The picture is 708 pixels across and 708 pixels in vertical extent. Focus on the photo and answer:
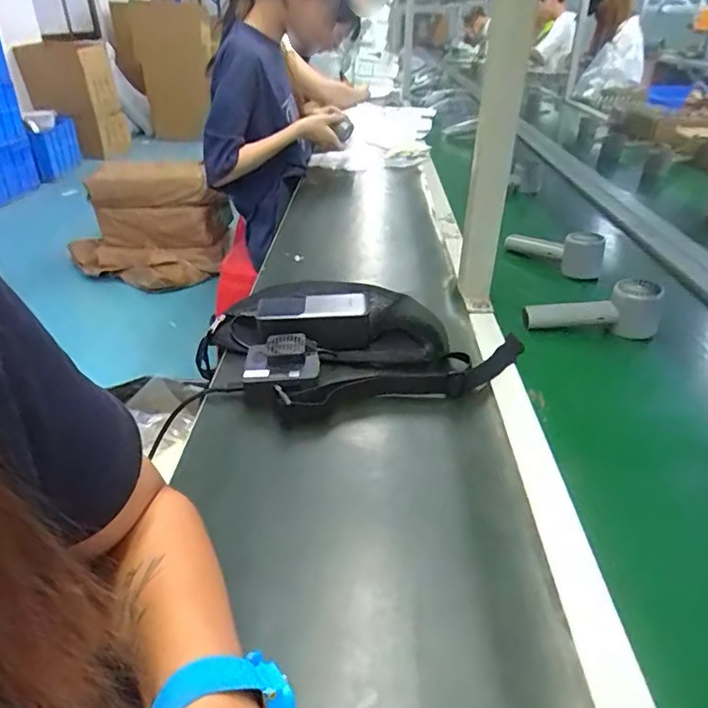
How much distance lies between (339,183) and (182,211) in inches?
59.89

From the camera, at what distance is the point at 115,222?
258.4 centimetres

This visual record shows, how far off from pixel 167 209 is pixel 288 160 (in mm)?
1497

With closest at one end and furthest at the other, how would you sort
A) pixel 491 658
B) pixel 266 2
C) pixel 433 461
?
pixel 491 658, pixel 433 461, pixel 266 2

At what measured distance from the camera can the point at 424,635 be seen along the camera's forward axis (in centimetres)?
34.5

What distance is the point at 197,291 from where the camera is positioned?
8.255 ft

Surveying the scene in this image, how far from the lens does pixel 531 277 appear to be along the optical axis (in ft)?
2.897

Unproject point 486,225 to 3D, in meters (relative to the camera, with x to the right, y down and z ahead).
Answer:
(0.174, -0.170, 0.695)

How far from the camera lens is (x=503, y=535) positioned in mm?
401

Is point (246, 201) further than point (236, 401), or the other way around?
point (246, 201)

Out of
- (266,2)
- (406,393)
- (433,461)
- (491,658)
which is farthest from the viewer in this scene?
(266,2)

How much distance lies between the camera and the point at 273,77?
50.11 inches

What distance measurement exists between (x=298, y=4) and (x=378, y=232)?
2.083ft

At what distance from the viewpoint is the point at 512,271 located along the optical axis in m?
0.912

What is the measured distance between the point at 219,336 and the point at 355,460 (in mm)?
261

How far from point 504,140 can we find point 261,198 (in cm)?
75.8

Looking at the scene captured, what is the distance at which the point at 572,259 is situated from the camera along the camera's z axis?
2.688 feet

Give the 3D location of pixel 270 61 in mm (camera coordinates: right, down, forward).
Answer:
(-203, -711, 1279)

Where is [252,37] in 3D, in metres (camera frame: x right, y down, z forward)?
(-0.242, -0.754, 1.257)

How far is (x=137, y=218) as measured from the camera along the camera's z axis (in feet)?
8.621

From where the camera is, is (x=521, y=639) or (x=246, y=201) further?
(x=246, y=201)

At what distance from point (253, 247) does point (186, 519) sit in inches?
48.68

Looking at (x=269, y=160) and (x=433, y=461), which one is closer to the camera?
(x=433, y=461)
